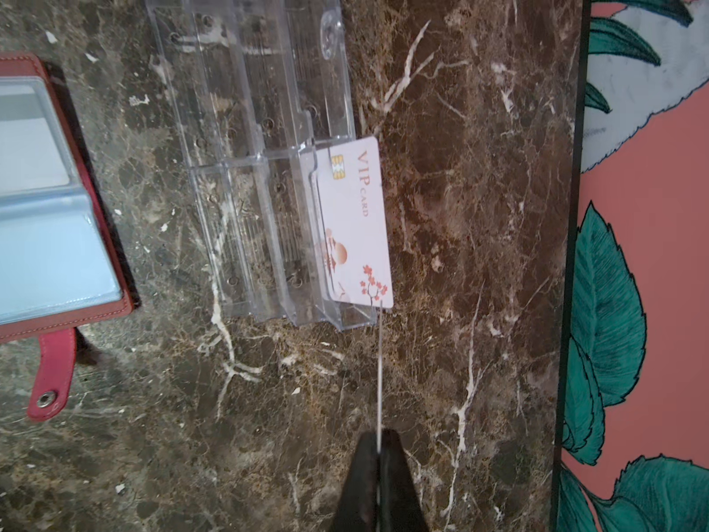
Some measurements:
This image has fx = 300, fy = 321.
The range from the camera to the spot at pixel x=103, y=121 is 21.5 cm.
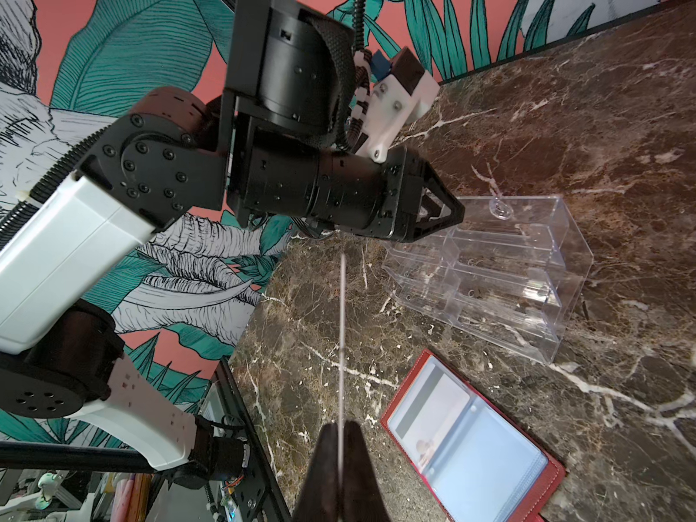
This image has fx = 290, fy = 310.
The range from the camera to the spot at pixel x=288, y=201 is 21.0 cm.
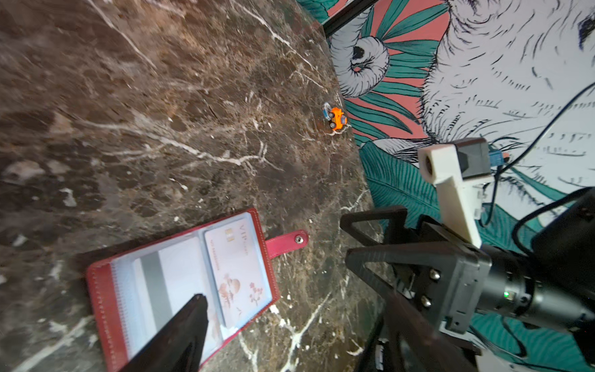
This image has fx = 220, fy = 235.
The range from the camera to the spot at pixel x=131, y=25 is 20.9 cm.
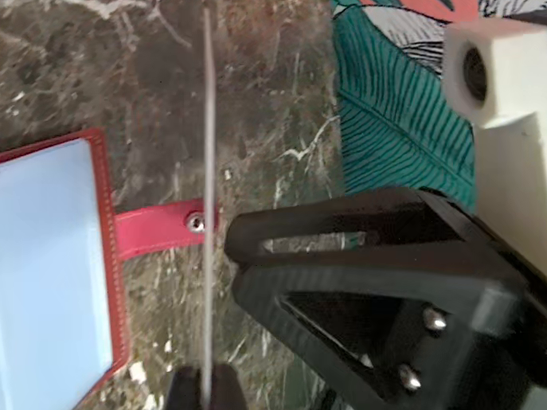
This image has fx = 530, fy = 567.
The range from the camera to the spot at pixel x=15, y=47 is 19.4 cm.
